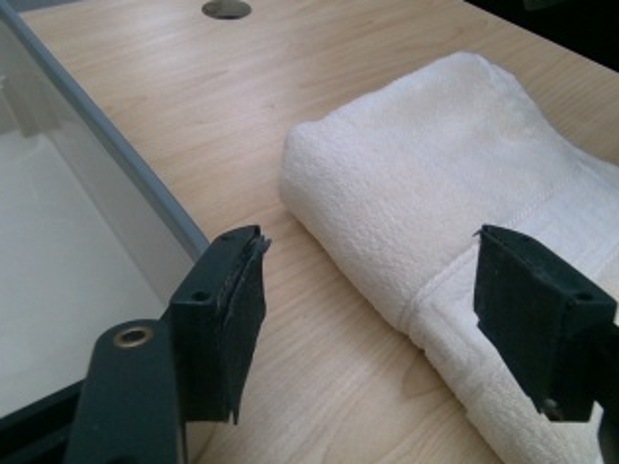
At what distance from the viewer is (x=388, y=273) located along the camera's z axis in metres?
0.185

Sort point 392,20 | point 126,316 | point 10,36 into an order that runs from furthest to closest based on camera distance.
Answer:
point 392,20, point 10,36, point 126,316

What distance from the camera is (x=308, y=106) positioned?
331 millimetres

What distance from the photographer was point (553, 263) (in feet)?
0.261

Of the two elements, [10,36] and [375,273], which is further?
[10,36]

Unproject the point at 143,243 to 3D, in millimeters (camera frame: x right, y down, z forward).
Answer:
(-73, 5, 190)

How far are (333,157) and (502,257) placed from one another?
131 mm

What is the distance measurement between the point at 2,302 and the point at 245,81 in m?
0.232

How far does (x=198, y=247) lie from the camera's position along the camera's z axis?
0.113 meters

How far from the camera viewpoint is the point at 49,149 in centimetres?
27.5

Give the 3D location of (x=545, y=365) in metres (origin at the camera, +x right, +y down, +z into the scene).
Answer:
(0.042, 0.024, 0.074)

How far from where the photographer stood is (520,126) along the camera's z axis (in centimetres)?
25.5

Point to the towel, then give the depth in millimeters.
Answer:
[459,165], 219 millimeters

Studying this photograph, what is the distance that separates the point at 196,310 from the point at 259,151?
0.766 ft

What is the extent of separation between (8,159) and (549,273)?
303 mm

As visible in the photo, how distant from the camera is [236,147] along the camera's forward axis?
0.966 ft

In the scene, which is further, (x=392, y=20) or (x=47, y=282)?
(x=392, y=20)

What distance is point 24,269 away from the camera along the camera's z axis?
21.9cm

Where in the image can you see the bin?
(104, 145)
